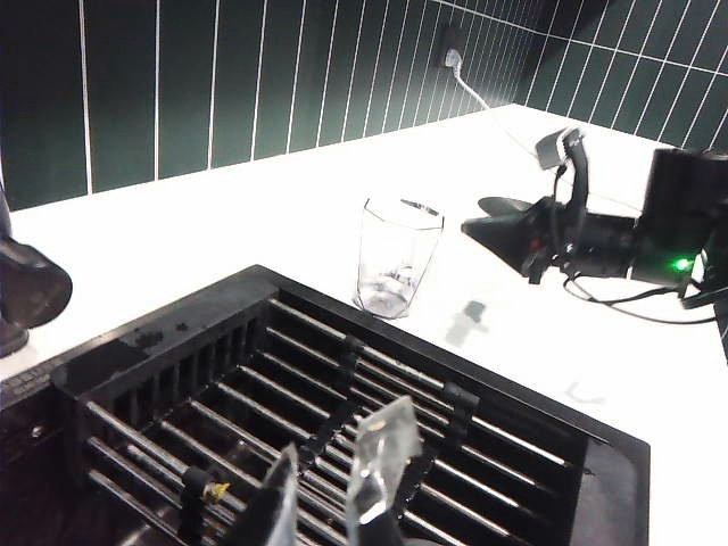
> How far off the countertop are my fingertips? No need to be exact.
Roughly 0.19 meters.
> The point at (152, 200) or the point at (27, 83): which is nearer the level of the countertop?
The point at (152, 200).
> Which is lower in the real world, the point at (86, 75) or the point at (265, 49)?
The point at (86, 75).
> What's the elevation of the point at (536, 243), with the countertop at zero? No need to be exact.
Roughly 0.11 meters.
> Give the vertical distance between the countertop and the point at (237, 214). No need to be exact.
Roughly 0.00 meters.
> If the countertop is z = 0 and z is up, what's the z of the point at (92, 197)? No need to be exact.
Roughly 0.05 meters.
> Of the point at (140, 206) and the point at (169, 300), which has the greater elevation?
The point at (140, 206).
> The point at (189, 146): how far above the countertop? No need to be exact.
Roughly 0.09 meters.
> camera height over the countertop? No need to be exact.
Roughly 0.27 meters.
